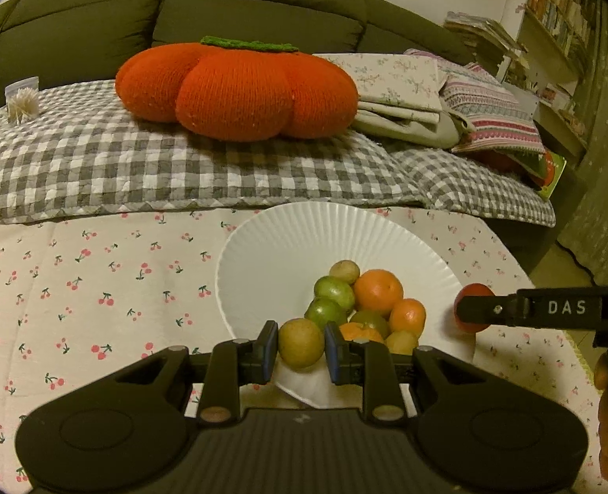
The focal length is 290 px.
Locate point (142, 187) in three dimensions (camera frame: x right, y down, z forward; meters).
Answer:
(-0.168, -0.064, 0.269)

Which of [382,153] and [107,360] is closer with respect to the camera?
[107,360]

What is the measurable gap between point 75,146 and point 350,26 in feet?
2.560

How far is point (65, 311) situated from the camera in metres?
0.173

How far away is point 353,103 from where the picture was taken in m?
0.353

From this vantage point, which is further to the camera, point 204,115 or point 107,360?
point 204,115

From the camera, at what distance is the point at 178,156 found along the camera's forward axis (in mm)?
292

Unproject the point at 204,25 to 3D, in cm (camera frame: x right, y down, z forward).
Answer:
(-26.0, -58.9, 57.8)

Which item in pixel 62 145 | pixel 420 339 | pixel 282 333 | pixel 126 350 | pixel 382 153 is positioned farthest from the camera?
pixel 382 153

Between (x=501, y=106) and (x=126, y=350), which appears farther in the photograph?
(x=501, y=106)

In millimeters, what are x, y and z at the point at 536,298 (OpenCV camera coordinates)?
(126, 26, 120)

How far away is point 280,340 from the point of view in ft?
0.474

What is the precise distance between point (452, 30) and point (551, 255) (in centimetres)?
110.5

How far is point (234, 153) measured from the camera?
12.72 inches

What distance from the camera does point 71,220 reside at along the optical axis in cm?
24.1

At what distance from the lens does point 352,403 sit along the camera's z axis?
14.9cm

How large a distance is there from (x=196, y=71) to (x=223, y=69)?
30 millimetres

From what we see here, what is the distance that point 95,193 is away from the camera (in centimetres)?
24.8

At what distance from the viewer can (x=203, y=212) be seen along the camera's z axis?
29.4 cm

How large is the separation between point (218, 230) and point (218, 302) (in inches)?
4.74

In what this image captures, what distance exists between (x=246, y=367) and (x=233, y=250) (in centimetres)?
12.7

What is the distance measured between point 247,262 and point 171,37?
0.738 metres

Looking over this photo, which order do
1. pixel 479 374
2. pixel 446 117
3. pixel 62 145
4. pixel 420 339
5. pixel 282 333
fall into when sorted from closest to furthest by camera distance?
1. pixel 479 374
2. pixel 282 333
3. pixel 420 339
4. pixel 62 145
5. pixel 446 117
